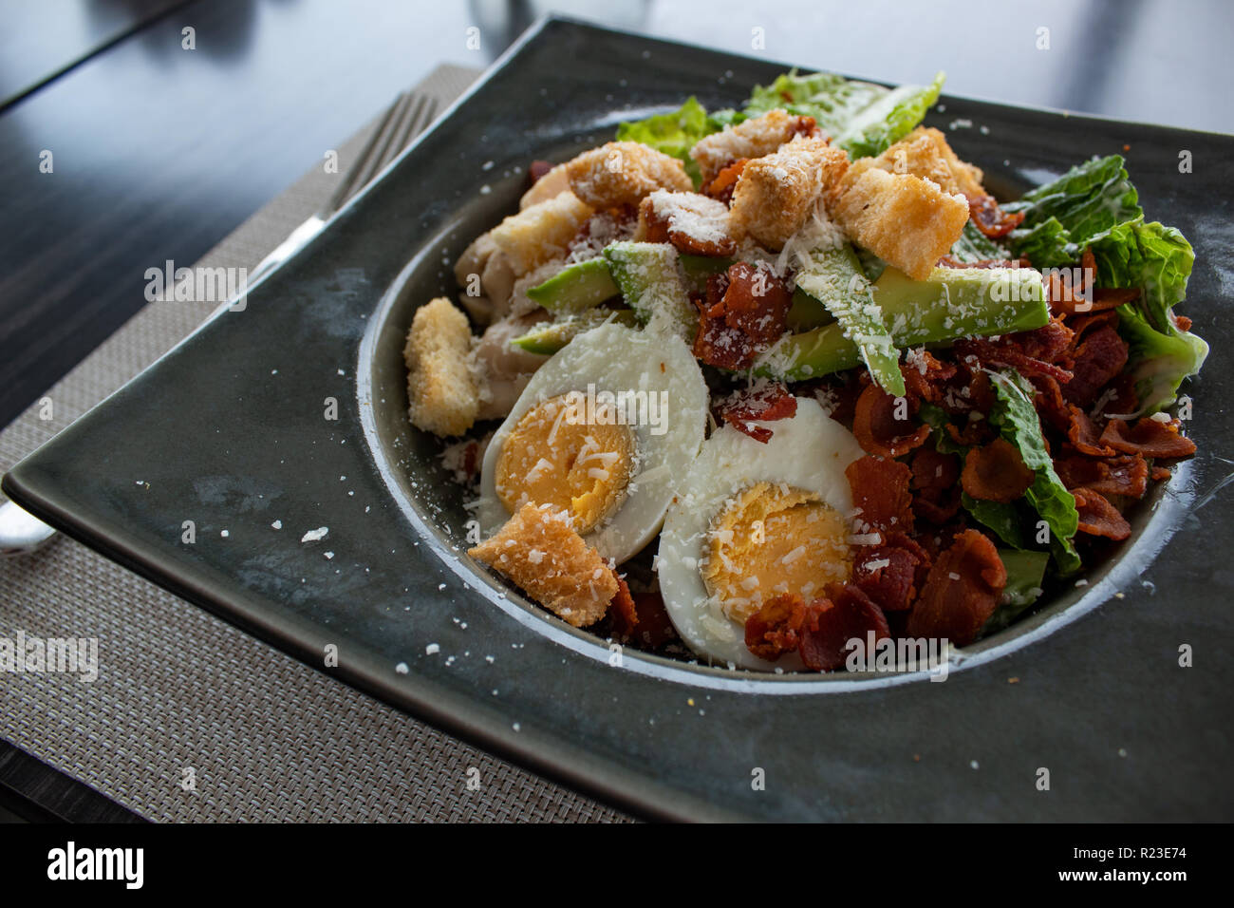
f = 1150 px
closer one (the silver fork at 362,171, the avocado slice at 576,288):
the avocado slice
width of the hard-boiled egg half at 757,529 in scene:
0.036 meters
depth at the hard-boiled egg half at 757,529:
0.216 meters
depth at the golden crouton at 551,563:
0.208 meters
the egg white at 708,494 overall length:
0.051 meters
